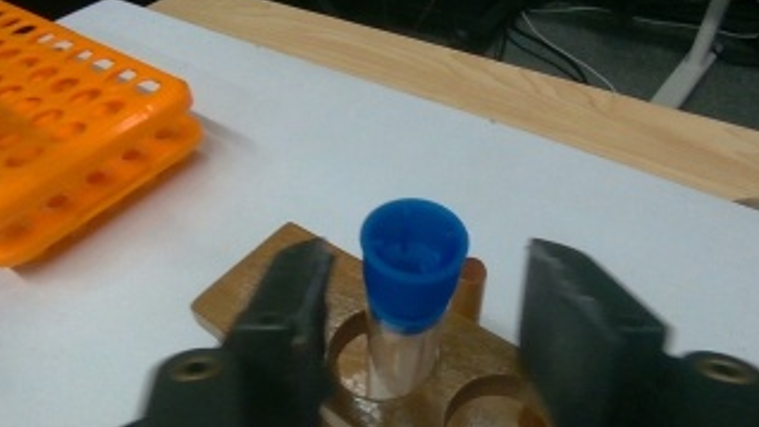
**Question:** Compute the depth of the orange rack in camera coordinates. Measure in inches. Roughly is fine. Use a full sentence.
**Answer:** Looking through the camera, the orange rack is about 10 inches away.

